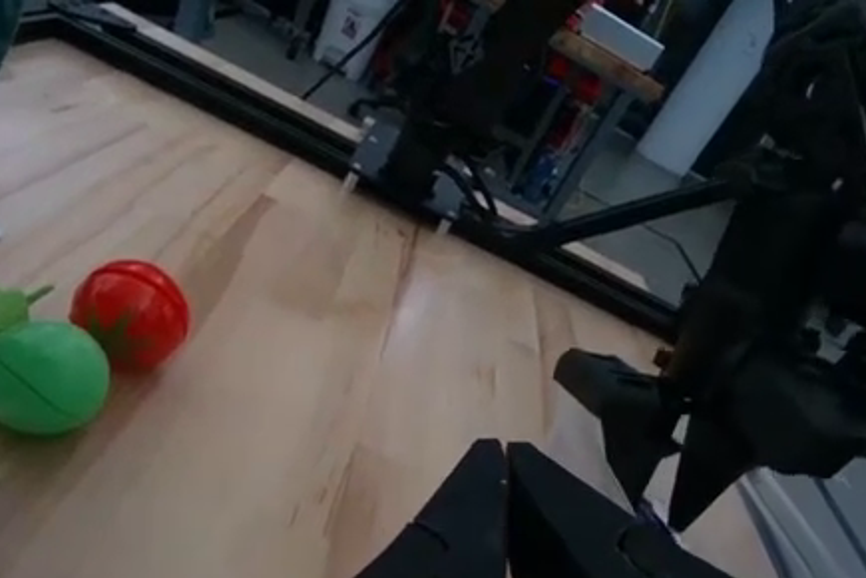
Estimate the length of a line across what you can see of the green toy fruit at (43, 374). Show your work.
True span ≈ 4.8 cm
Endpoints: (43, 321), (43, 435)
Span in pixels = 435 - 321 = 114 px
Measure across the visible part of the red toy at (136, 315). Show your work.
True span ≈ 5.3 cm
Endpoints: (95, 271), (171, 354)
Span in pixels = sqrt((171 - 95)^2 + (354 - 271)^2) = 113 px
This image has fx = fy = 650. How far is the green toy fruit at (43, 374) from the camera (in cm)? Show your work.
Distance = focal length * true span / span in pixels = 650 * 4.8 / 114 = 27.4 cm
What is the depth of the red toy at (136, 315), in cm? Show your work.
Distance = focal length * true span / span in pixels = 650 * 5.3 / 113 = 30.5 cm
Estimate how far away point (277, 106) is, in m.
0.701
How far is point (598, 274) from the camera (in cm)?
77.2
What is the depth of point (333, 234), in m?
0.572
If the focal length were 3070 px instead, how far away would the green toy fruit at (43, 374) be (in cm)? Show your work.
Distance = focal length * true span / span in pixels = 3070 * 4.8 / 114 = 129.3 cm
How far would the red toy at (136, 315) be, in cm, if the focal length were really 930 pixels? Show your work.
Distance = focal length * true span / span in pixels = 930 * 5.3 / 113 = 43.6 cm
